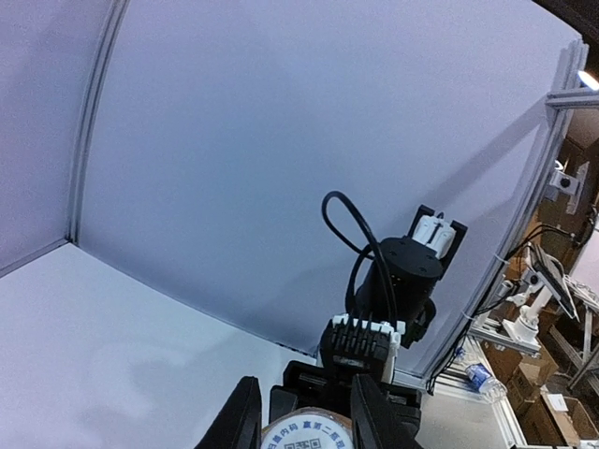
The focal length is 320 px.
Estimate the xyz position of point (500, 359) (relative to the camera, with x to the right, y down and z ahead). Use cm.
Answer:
(151.4, 102.4, 185.2)

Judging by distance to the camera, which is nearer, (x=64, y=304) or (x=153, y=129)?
(x=64, y=304)

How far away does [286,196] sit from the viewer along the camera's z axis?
2.109 ft

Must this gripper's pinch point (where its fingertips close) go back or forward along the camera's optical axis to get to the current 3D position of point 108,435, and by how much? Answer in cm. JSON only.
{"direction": "forward", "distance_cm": 24.8}

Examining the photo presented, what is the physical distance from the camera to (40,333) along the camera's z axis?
0.435 metres

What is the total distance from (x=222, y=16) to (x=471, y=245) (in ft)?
2.337

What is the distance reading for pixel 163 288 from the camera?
0.747 m

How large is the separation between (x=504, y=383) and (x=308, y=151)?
92.89 inches

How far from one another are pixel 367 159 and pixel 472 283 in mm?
365

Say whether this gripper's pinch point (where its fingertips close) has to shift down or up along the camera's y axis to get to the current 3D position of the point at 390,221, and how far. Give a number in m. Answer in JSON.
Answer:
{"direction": "up", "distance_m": 0.048}

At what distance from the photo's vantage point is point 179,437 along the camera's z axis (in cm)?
39.2

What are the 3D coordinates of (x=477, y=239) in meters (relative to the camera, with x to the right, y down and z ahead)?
(0.393, 0.044, 0.605)

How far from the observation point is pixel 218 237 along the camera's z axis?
688 millimetres

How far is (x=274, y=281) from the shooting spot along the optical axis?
27.29 inches

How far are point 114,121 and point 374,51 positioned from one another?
1.956 ft

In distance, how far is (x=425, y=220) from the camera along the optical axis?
485 mm

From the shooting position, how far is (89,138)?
0.675 metres

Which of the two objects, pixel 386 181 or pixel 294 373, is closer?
pixel 294 373

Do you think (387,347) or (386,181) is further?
(386,181)

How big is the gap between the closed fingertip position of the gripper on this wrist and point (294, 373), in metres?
0.126

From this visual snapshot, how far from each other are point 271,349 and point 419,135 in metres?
0.538

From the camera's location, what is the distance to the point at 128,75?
24.54 inches

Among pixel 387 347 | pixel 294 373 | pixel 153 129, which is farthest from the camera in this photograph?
pixel 153 129

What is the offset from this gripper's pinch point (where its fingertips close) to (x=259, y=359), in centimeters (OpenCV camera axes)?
(-6.9, 23.6, 52.0)

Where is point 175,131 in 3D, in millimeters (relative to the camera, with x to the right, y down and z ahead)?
(-253, -189, 642)

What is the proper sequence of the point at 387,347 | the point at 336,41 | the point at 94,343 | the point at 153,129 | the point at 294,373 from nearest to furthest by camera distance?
the point at 387,347 < the point at 294,373 < the point at 94,343 < the point at 336,41 < the point at 153,129

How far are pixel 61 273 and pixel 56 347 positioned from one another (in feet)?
0.742
